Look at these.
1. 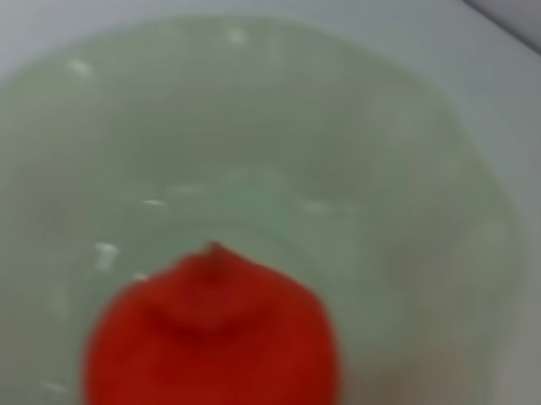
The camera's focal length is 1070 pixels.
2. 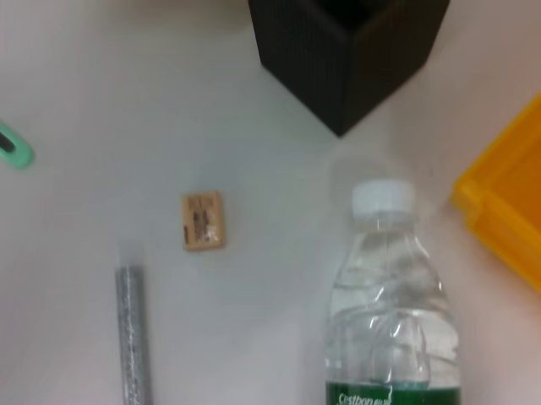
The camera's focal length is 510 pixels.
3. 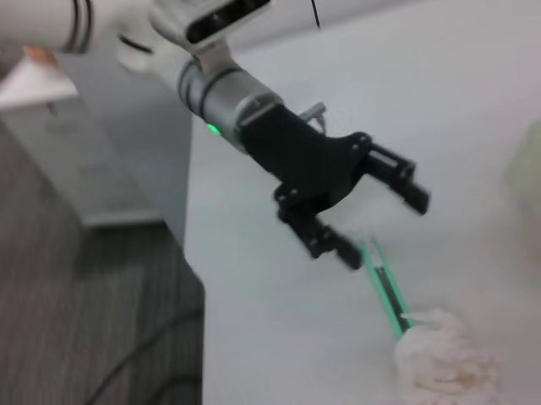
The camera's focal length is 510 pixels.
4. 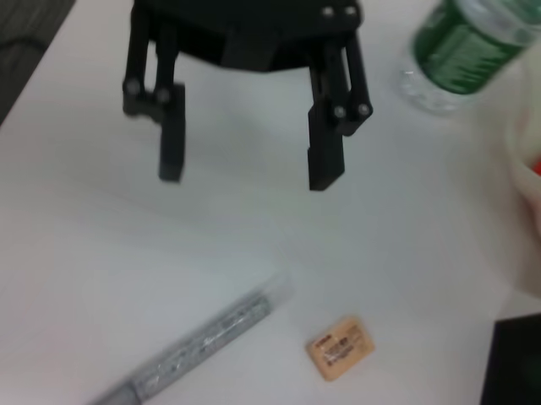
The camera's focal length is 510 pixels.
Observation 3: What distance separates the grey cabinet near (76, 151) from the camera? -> approximately 148.9 cm
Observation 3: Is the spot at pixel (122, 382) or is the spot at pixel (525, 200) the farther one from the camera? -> the spot at pixel (122, 382)
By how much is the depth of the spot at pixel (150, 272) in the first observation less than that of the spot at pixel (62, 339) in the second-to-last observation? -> 112.9 cm
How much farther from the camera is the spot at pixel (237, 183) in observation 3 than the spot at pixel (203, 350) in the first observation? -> 24.3 cm
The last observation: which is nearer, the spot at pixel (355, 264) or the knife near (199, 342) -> the knife near (199, 342)
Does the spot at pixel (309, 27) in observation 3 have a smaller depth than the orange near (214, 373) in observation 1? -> no
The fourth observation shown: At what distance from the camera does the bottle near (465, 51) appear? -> approximately 29.9 cm
